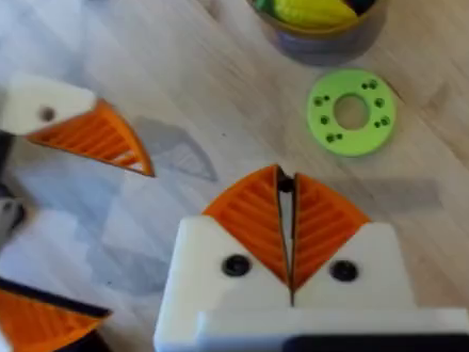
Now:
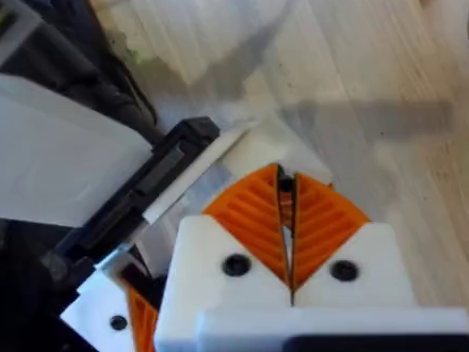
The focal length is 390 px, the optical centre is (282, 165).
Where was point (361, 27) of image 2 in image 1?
[173, 52]
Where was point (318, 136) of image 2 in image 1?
[167, 155]
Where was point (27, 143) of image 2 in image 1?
out of view
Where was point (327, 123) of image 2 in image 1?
[172, 141]
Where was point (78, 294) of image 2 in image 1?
out of view
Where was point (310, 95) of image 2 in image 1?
[149, 122]
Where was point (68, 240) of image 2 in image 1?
out of view
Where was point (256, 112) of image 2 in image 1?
hidden
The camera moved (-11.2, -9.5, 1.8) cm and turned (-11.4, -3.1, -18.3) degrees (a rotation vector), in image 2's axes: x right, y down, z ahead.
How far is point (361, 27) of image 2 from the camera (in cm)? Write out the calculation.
Match in image 1: (173, 52)
Lens distortion: small
Corrected for the turn = (173, 52) rotated by (11.4, 3.1, 18.3) degrees = (243, -64)
Shift in x = 243 − 361 = -118 px
Pixels from centre = 243 − 282 = -39 px
Depth = (focal length × move right − pixels from centre × move ahead) ÷ shift = (390 × (-11.2) − (-39) × 1.8) ÷ (-118) = (-4368 − (-70.2)) ÷ (-118) = -4297.8 ÷ (-118) = 36.4 cm
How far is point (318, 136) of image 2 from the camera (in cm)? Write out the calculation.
Match in image 1: (167, 155)
Lens distortion: small
Corrected for the turn = (167, 155) rotated by (11.4, 3.1, 18.3) degrees = (207, 44)
Shift in x = 207 − 318 = -111 px
Pixels from centre = 207 − 282 = -75 px
Depth = (focal length × move right − pixels from centre × move ahead) ÷ shift = (390 × (-11.2) − (-75) × 1.8) ÷ (-111) = (-4368 − (-135)) ÷ (-111) = -4233 ÷ (-111) = 38.1 cm
